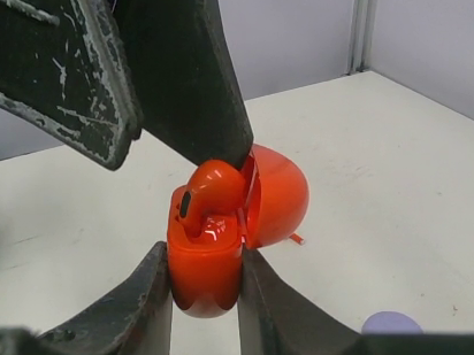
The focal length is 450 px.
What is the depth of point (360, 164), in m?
0.58
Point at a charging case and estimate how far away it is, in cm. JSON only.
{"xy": [207, 259], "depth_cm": 11.2}
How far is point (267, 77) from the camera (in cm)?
85.8
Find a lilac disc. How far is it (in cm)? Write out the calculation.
Location: (391, 323)
Edges: (364, 322), (417, 322)
Size in pixels = 417 - 364 = 53 px
Real size ~ 4.2 cm
Depth = focal length * real size / size in pixels = 450 * 4.2 / 53 = 35.7 cm
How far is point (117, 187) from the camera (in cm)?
57.9
